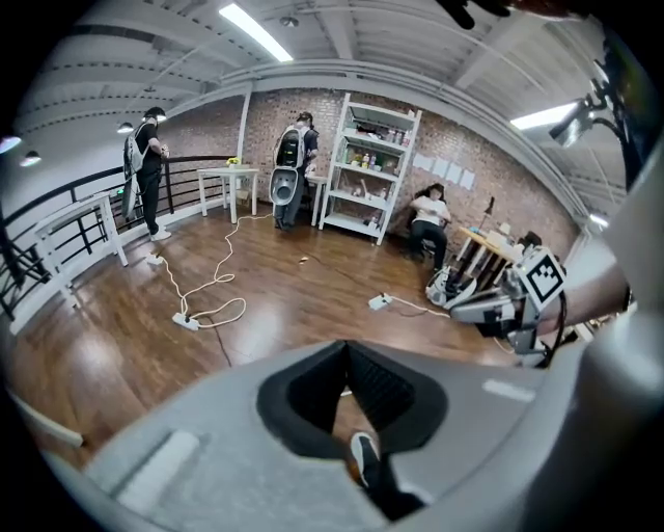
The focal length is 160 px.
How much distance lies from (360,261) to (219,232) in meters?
1.792

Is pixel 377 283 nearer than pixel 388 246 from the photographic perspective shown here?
Yes

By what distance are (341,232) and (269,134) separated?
2.184 metres

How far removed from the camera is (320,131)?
201.8 cm

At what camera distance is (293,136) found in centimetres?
143.4

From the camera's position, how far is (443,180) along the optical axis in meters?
2.046

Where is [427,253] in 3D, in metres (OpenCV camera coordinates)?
(1.626, -0.221, 2.576)

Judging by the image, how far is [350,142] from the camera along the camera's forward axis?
2008mm

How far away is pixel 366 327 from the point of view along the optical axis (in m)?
1.066

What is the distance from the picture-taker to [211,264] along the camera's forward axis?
119.6 cm

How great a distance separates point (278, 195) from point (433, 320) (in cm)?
212.8

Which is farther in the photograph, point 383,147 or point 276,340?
point 383,147

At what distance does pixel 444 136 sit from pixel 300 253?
8.989 ft

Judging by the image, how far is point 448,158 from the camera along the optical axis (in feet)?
6.095

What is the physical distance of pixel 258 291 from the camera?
1109mm

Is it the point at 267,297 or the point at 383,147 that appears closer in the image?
the point at 267,297

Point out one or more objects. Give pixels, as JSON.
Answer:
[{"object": "shoe", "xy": [363, 457]}]

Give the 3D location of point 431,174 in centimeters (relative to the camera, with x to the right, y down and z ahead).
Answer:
(148.0, -144.1, 205.1)
